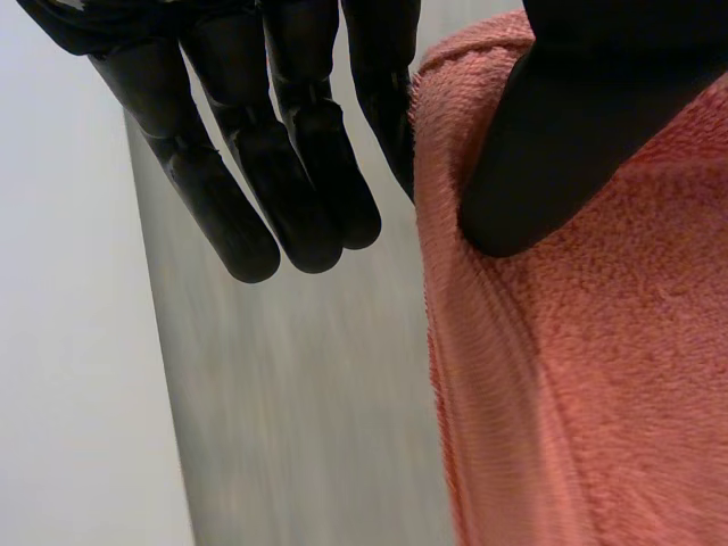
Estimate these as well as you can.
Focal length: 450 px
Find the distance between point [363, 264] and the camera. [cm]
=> 52.8
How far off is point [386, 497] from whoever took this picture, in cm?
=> 50.8
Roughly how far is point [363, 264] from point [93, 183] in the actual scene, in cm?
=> 29.6
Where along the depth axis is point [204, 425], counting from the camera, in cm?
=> 50.4
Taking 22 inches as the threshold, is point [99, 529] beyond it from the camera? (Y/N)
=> N
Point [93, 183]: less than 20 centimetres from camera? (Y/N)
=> N
